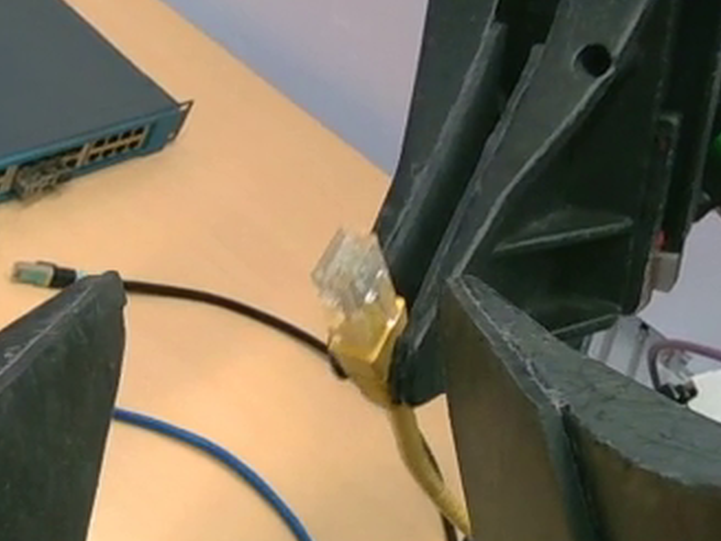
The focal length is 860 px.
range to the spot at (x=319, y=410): 582 mm
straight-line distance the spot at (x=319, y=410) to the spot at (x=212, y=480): 102 mm
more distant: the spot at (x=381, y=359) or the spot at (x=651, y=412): the spot at (x=381, y=359)
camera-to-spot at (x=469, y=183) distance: 173 mm
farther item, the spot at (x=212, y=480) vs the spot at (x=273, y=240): the spot at (x=273, y=240)
